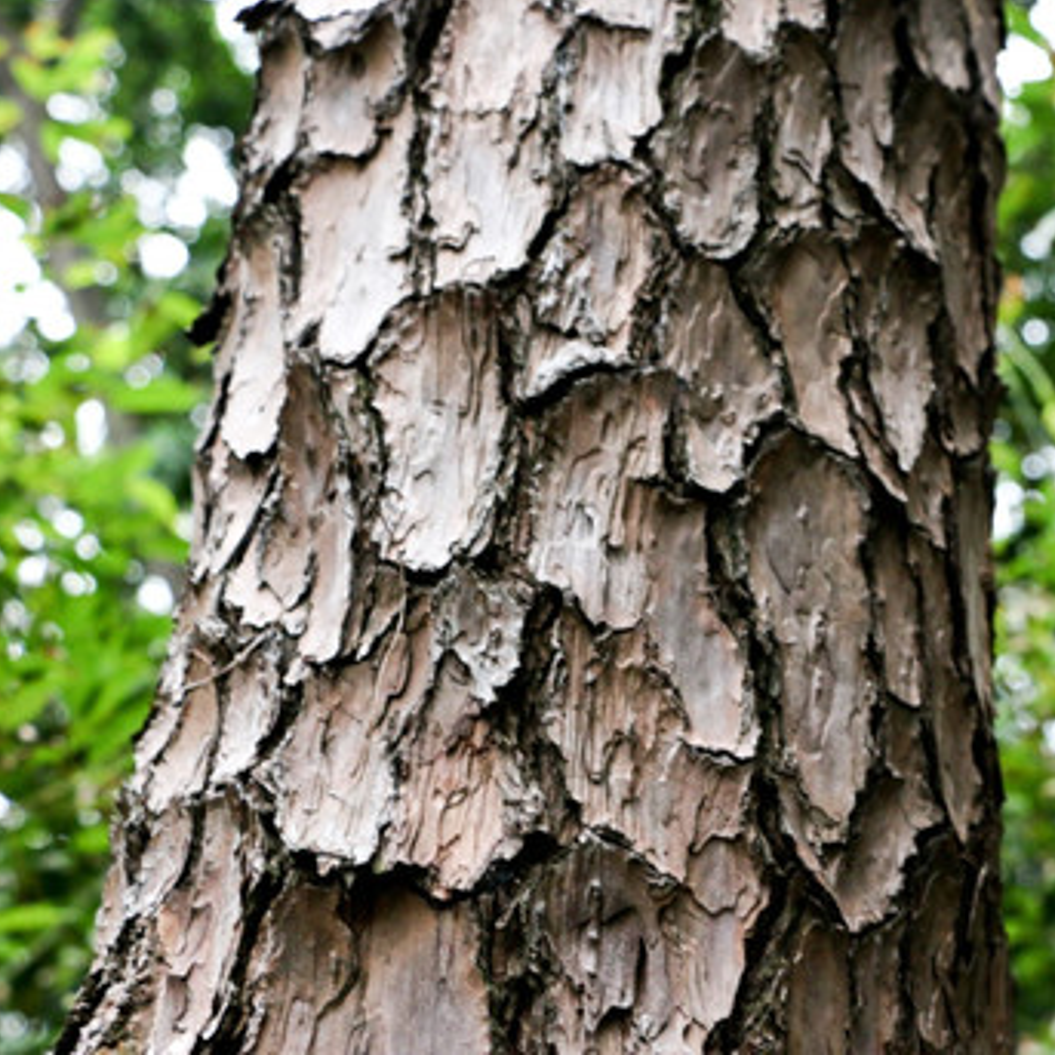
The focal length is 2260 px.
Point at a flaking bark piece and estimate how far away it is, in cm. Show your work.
Pixel: (813, 632)
Endpoints: (795, 438), (832, 844)
Size in the image = √((832 - 795)² + (844 - 438)²) = 408 px
Physical size ≈ 16.0 cm
Depth = focal length × physical size / size in the image = 2260 × 16.0 / 408 = 88.6 cm
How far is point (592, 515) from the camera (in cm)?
87.5
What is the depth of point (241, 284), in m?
0.988
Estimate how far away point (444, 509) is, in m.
0.877
